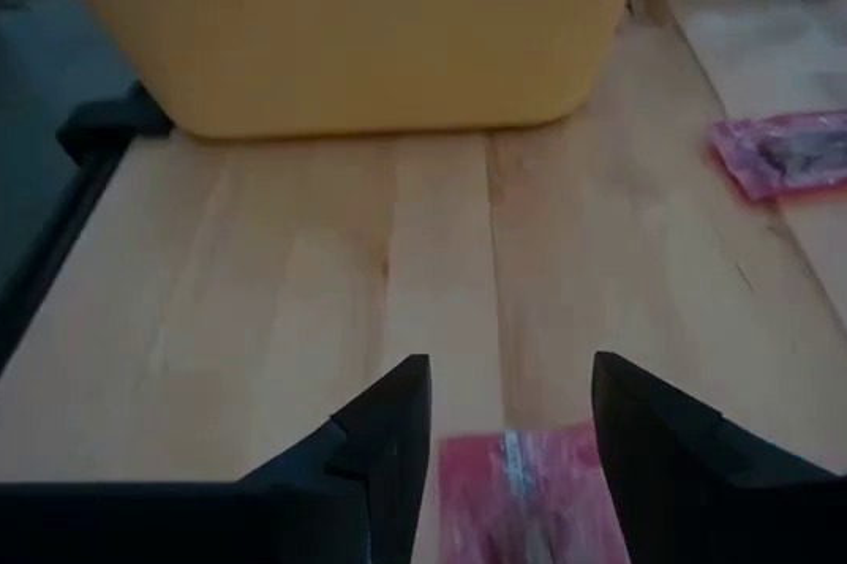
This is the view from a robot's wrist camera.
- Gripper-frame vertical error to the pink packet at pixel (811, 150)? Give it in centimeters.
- For the arm to point straight at the pink packet at pixel (811, 150), its up/down shift in gripper coordinates is 2.9 cm up.
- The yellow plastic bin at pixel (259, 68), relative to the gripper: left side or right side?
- Left, I think.
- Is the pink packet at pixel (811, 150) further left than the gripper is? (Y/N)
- N.
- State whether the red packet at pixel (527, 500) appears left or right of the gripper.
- That's right.
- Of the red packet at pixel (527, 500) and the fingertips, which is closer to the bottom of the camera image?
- The red packet at pixel (527, 500) is nearer the bottom of the camera image than the fingertips.
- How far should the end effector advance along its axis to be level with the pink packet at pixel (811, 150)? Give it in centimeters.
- 17.2 cm forward.
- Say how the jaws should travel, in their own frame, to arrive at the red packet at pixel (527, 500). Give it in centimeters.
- Measured from the fingertips in the gripper's own frame, the red packet at pixel (527, 500) lies 1.4 cm right, 6.7 cm down and 3.5 cm forward.
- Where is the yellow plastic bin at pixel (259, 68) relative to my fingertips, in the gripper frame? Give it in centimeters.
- Move 9.9 cm left, 6.7 cm up and 16.0 cm forward.
